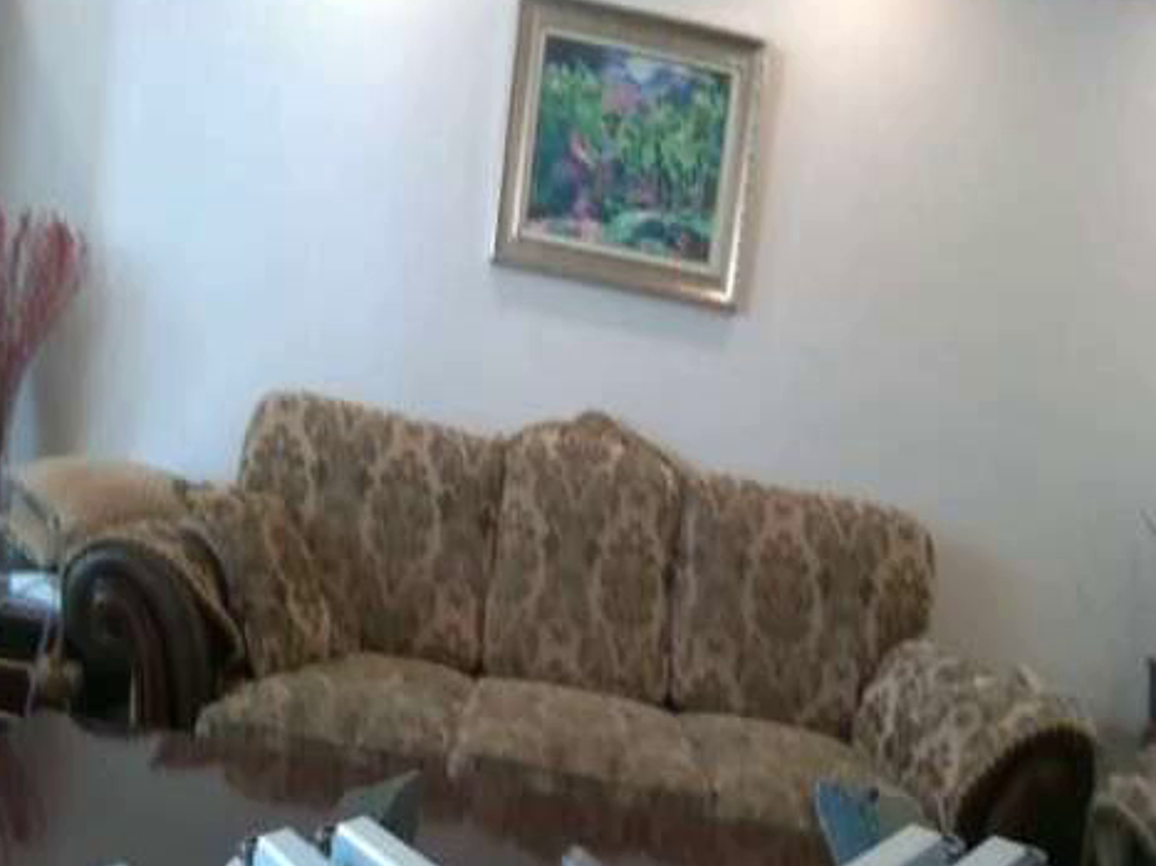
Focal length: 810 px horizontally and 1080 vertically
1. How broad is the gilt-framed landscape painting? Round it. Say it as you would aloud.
Eighty-three centimetres
